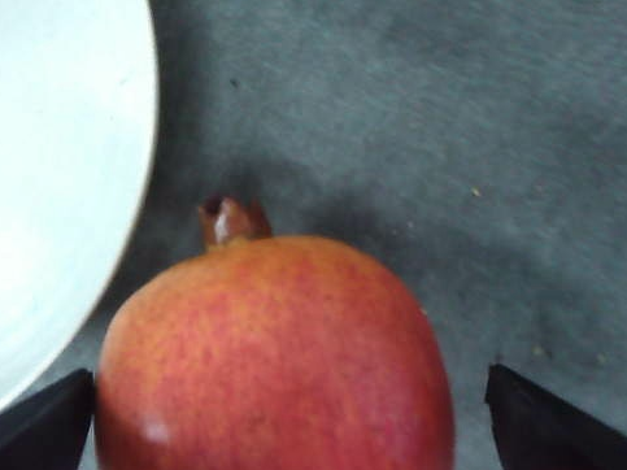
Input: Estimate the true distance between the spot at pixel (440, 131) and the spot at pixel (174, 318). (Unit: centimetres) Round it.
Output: 9 centimetres
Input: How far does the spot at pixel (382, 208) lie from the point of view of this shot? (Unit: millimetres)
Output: 163 millimetres
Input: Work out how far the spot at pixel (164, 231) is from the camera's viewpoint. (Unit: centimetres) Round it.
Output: 17 centimetres
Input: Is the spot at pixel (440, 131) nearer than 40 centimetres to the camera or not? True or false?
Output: true
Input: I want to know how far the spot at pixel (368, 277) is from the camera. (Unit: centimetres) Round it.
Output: 11 centimetres
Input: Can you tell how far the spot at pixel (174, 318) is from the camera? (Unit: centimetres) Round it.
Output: 10 centimetres
